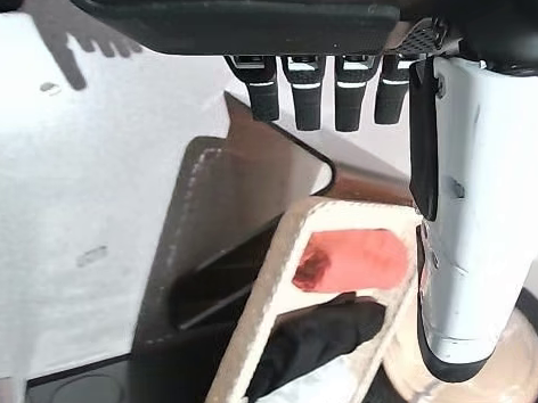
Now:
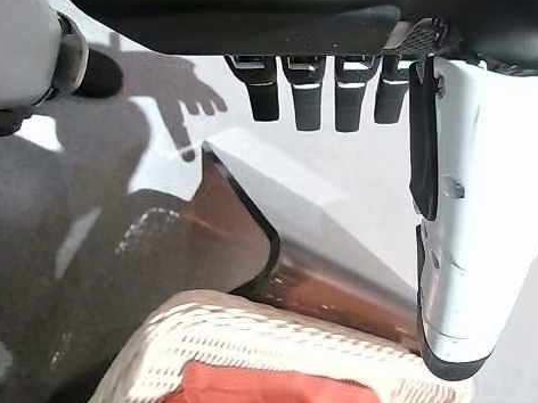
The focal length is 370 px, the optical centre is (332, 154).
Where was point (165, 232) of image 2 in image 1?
[216, 165]
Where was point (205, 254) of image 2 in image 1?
[247, 174]
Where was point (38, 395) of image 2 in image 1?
[165, 288]
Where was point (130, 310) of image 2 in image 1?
[207, 223]
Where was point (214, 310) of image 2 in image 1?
[326, 212]
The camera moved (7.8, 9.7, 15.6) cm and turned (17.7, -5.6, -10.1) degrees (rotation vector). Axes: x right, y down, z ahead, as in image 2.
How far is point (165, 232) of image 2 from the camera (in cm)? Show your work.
Match in image 1: (216, 165)
Lens distortion: small
With the camera's turn undone = (216, 165) rotated by (-17.7, 5.6, 10.1) degrees = (240, 263)
Disparity in x = 240 - 165 = 75 px
Pixels from centre = 240 - 332 = -92 px
Depth = (focal length * move right - pixels from centre * move ahead) / disparity = (370 * 7.8 - (-92) * 15.6) / 75 = (2886 - (-1435.2)) / 75 = 4321.2 / 75 = 57.6 cm
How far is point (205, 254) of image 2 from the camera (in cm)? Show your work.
Match in image 1: (247, 174)
Lens distortion: small
With the camera's turn undone = (247, 174) rotated by (-17.7, 5.6, 10.1) degrees = (268, 279)
Disparity in x = 268 - 205 = 63 px
Pixels from centre = 268 - 332 = -64 px
Depth = (focal length * move right - pixels from centre * move ahead) / disparity = (370 * 7.8 - (-64) * 15.6) / 63 = (2886 - (-998.4)) / 63 = 3884.4 / 63 = 61.7 cm
